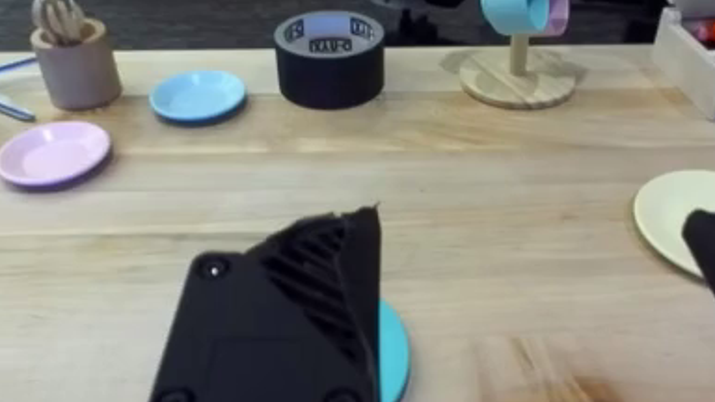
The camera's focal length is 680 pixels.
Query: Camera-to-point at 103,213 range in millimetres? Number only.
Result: 467
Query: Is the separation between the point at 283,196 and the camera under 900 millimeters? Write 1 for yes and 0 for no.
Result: 1
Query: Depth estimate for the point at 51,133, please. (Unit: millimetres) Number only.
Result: 533
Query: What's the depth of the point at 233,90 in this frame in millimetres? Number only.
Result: 579
